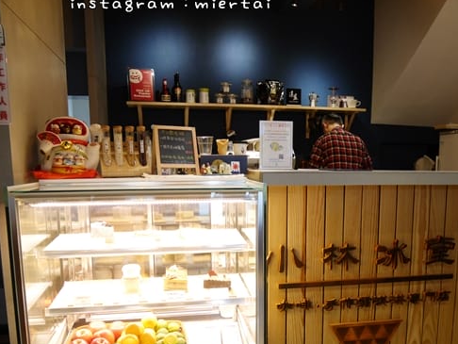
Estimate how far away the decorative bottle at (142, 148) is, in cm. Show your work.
Edge pixels: (141, 125), (142, 166)
Physical size ~ 18.1 cm
Size in the image = sqrt((142 - 141)**2 + (166 - 125)**2) = 41 px
Focal length ~ 440 px
Distance from the camera = focal length * physical size / size in the image = 440 * 18.1 / 41 = 194.2 cm
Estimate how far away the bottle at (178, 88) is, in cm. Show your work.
Edge pixels: (176, 72), (178, 101)
Physical size ~ 25.4 cm
Size in the image = sqrt((178 - 176)**2 + (101 - 72)**2) = 29 px
Distance from the camera = focal length * physical size / size in the image = 440 * 25.4 / 29 = 385.4 cm
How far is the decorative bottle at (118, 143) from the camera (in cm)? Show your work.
Edge pixels: (117, 125), (119, 165)
Physical size ~ 17.4 cm
Size in the image = sqrt((119 - 117)**2 + (165 - 125)**2) = 40 px
Distance from the camera = focal length * physical size / size in the image = 440 * 17.4 / 40 = 191.4 cm
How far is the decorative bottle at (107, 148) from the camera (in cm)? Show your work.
Edge pixels: (106, 125), (106, 166)
Physical size ~ 17.7 cm
Size in the image = 166 - 125 = 41 px
Distance from the camera = focal length * physical size / size in the image = 440 * 17.7 / 41 = 190.0 cm
